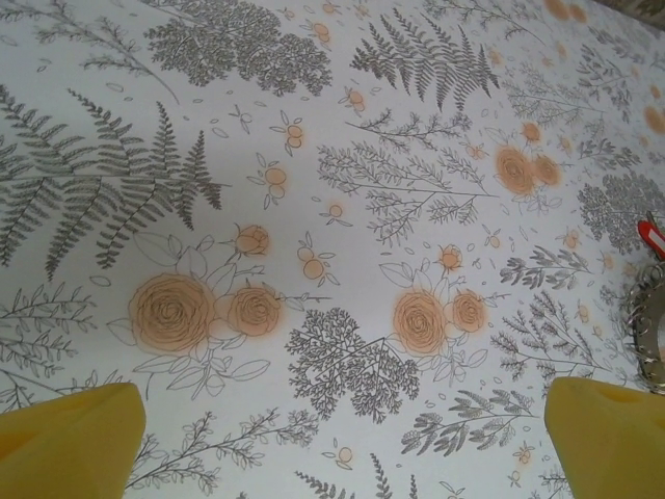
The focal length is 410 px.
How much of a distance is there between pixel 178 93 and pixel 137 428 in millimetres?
204

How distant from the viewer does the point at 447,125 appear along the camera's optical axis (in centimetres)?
32.7

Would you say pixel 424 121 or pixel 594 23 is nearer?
pixel 424 121

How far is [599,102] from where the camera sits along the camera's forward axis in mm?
443

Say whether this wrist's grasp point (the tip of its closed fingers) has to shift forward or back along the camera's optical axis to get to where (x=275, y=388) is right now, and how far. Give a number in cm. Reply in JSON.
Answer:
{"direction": "forward", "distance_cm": 11.7}

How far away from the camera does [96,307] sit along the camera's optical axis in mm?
188

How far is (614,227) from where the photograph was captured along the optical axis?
1.255 feet

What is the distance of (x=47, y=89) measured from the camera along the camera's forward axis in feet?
0.683

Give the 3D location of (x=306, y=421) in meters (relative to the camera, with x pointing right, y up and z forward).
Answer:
(-0.016, -0.090, 0.212)

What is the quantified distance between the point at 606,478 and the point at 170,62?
0.273m

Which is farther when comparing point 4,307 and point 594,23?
point 594,23

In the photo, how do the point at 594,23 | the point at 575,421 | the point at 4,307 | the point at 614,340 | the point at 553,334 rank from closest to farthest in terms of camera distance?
the point at 575,421 → the point at 4,307 → the point at 553,334 → the point at 614,340 → the point at 594,23

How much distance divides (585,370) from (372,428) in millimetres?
190

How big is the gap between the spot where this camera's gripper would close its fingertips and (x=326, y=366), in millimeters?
135

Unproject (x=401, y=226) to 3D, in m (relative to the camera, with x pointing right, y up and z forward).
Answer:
(0.045, 0.016, 0.276)

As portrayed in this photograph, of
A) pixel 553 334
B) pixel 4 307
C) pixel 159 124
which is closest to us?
pixel 4 307

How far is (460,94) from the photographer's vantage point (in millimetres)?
347

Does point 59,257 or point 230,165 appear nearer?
point 59,257

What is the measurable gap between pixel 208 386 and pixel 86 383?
5.2 centimetres

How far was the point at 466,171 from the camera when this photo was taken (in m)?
0.320

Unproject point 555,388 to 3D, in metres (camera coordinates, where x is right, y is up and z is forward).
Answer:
(0.050, -0.031, 0.091)

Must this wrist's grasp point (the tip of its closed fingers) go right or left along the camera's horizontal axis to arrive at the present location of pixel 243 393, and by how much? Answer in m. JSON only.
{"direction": "left", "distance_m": 0.048}

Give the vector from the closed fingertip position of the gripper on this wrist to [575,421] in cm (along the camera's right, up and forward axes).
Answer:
(4.8, -0.1, -1.1)

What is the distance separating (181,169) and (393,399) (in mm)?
178

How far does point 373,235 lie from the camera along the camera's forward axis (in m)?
0.265

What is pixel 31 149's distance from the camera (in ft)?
0.646

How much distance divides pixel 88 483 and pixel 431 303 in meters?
0.221
